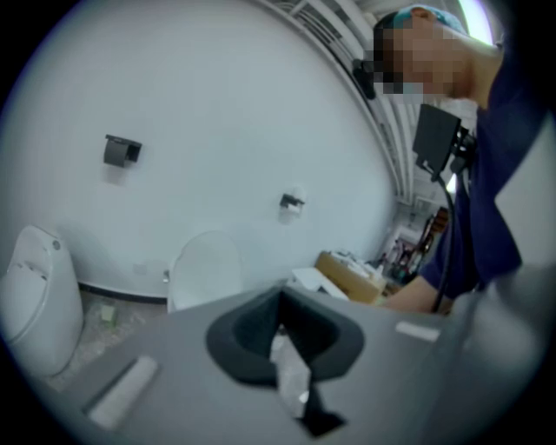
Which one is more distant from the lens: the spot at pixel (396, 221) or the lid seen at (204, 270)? The spot at pixel (396, 221), by depth.
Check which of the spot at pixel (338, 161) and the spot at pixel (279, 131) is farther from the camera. That would be the spot at pixel (338, 161).
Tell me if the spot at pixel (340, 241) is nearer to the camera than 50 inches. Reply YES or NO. NO
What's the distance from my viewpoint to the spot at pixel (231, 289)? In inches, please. 24.3 inches from the camera.
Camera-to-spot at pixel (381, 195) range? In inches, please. About 89.4 inches from the camera.
